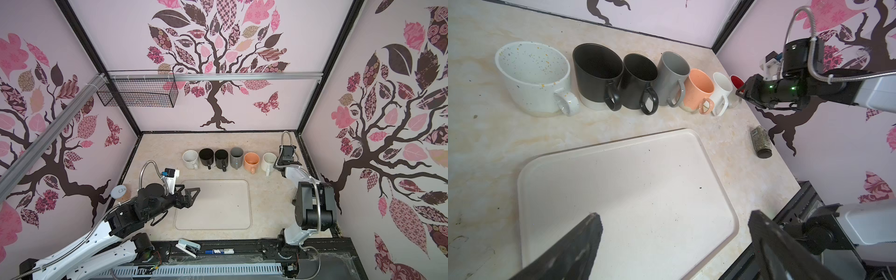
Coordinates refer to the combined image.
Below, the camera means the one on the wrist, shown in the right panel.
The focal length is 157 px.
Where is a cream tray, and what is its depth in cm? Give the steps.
Pixel: (617, 194)
Opposite edges: (520, 233), (727, 196)
Size in the image = √((727 − 520)² + (233 − 196)²) = 210 px
Physical size ≈ 39.5 cm
Depth = focal length × physical size ÷ size in the image = 157 × 39.5 ÷ 210 = 29.5 cm
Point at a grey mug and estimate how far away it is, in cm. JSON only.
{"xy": [672, 75], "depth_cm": 37.1}
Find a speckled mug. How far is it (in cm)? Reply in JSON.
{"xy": [532, 77], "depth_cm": 30.0}
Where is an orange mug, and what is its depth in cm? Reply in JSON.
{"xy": [698, 92], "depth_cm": 42.2}
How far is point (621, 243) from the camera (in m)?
0.262
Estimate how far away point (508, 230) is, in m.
0.214
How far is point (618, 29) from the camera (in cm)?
57.4
